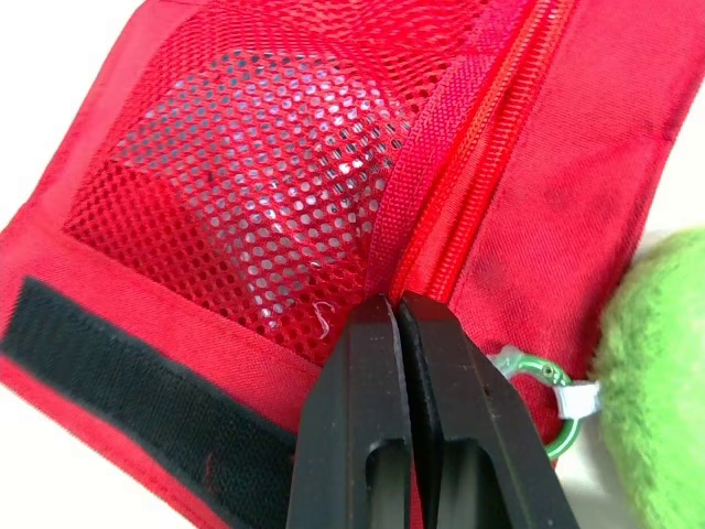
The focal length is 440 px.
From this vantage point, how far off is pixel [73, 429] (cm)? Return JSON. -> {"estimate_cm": 12.3}
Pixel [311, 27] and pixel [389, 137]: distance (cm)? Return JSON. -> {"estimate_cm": 5.5}
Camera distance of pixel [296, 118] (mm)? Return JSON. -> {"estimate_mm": 117}
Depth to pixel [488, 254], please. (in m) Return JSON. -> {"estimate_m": 0.105}
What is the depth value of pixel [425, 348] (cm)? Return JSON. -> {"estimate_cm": 7.1}
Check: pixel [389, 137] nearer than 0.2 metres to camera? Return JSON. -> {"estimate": true}
